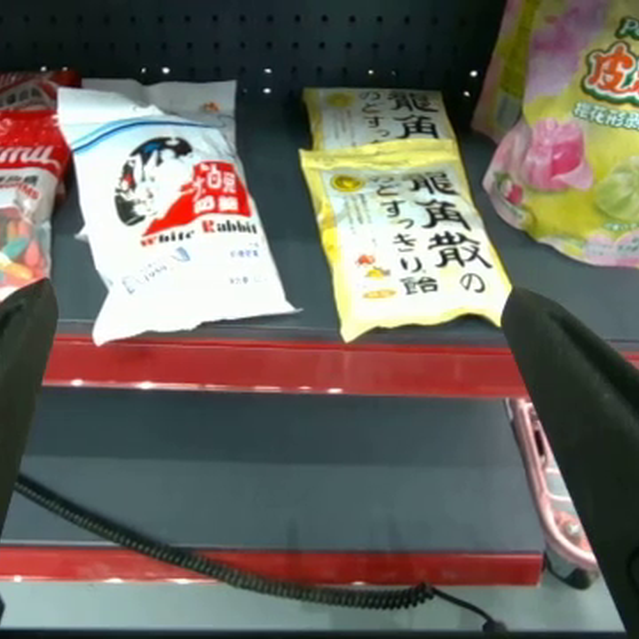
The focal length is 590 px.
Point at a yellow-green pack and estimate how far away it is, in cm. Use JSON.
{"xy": [409, 249], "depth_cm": 35.7}
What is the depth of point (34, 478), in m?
0.595
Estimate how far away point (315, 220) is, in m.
0.392
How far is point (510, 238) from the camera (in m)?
0.393
